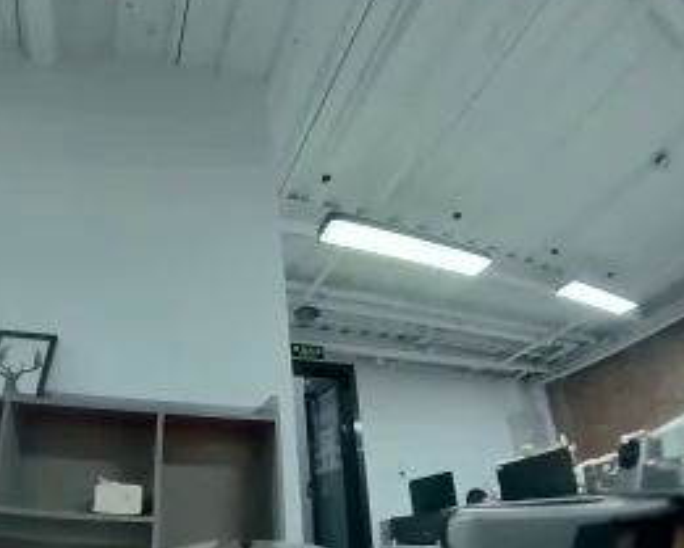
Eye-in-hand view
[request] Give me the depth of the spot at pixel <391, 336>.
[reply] I'd estimate 155.3 inches.
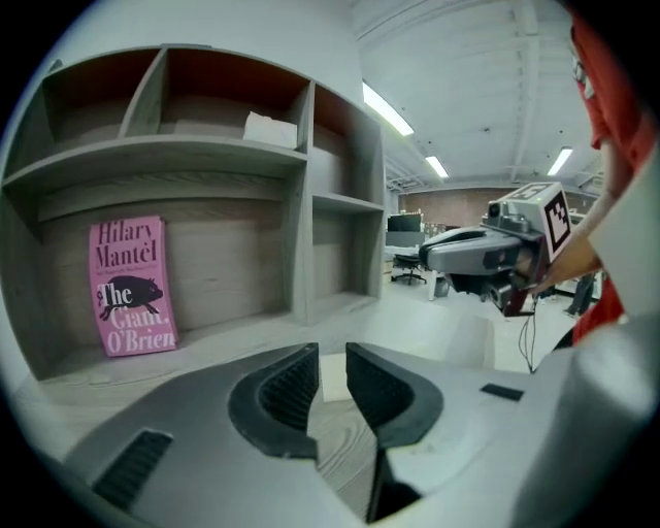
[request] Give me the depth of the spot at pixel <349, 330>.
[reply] I'd estimate 12.0 inches.
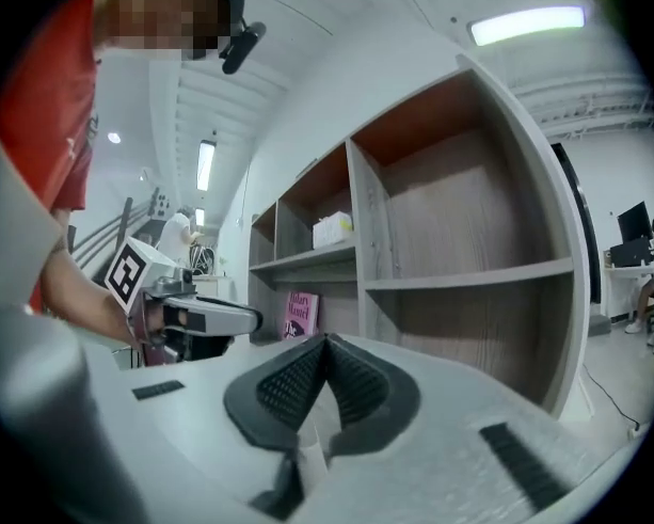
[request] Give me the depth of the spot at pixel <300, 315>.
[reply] I'd estimate 20.4 inches.
